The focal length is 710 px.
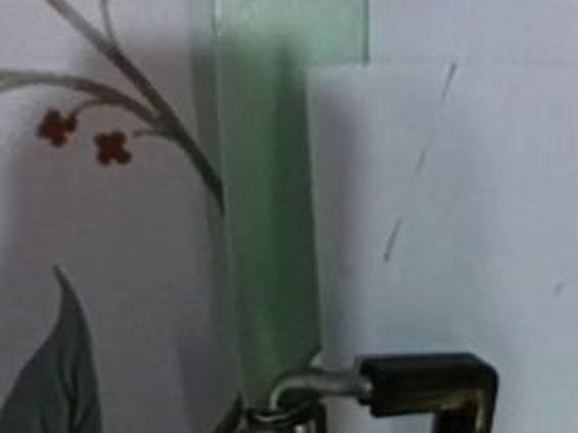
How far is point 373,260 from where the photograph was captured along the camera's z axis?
83 mm

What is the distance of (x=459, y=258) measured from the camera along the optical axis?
8.6 centimetres

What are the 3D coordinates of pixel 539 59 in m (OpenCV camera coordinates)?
(0.031, -0.021, 0.086)

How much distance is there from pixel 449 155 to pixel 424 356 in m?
0.025

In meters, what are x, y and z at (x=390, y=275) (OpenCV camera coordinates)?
(0.012, 0.007, 0.083)

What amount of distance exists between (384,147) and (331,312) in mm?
20

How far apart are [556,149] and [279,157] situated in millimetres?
36

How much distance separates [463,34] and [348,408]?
0.048 meters

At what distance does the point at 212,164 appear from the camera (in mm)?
78

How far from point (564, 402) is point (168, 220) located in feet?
0.196

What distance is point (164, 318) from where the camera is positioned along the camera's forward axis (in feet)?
0.261

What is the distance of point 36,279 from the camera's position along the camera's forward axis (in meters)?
0.076

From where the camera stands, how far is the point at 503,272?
0.088m

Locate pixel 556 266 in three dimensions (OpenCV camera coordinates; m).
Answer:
(0.035, 0.006, 0.090)

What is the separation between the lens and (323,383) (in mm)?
80

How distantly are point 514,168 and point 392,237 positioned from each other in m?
0.018

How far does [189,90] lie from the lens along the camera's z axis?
0.253ft

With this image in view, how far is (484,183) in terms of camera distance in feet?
0.281
